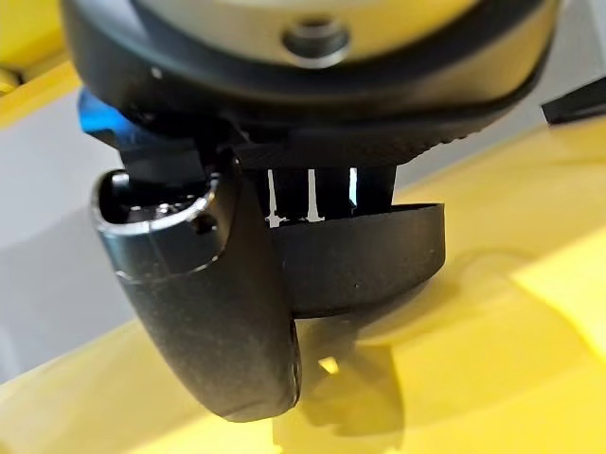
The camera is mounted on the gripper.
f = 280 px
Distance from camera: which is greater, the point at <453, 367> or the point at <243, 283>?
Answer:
The point at <453, 367>
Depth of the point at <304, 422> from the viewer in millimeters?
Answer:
Approximately 111 millimetres
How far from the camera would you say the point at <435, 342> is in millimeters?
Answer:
Approximately 117 millimetres
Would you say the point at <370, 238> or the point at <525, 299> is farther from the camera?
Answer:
The point at <525, 299>
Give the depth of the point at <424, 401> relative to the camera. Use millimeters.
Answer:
Approximately 96 millimetres
